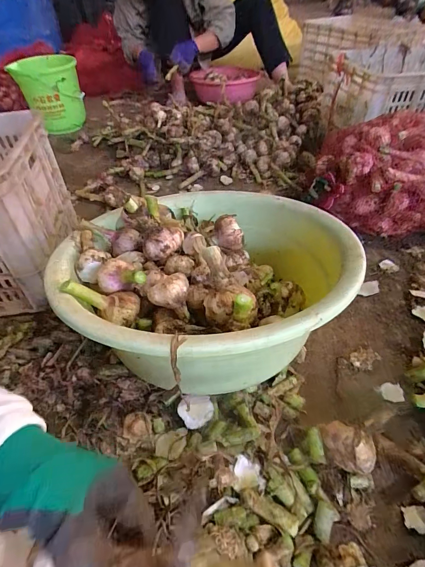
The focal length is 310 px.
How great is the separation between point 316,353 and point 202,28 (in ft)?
5.988

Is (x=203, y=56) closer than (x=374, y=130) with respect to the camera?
No

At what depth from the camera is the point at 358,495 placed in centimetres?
39.7

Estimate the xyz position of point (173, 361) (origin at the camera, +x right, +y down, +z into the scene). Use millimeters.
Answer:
(-38, 76, 306)

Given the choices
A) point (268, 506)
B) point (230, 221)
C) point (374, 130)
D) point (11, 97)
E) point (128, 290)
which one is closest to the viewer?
point (268, 506)

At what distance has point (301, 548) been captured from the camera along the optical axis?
1.154 feet

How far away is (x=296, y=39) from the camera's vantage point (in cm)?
227.3

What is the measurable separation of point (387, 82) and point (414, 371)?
772 millimetres

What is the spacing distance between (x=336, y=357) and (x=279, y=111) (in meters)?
0.998

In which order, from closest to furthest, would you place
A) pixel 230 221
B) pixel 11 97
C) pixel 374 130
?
pixel 230 221, pixel 374 130, pixel 11 97

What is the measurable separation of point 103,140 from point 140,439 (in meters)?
1.257

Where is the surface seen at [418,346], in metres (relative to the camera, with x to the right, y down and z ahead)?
(0.363, 0.110, 0.555)

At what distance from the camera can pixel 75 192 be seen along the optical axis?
3.277 ft

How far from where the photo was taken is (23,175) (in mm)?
564

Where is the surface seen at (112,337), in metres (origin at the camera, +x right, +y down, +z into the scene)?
(-0.102, 0.055, 0.320)

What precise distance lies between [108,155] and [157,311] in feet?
3.356

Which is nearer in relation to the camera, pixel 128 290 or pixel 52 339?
pixel 128 290

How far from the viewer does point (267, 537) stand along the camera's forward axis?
0.352m

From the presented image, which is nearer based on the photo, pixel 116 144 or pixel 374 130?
pixel 374 130

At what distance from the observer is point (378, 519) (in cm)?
38.8

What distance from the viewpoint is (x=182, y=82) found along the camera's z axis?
166.0 centimetres

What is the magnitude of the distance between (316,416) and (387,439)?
3.81 inches

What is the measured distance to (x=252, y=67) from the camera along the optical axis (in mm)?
1833
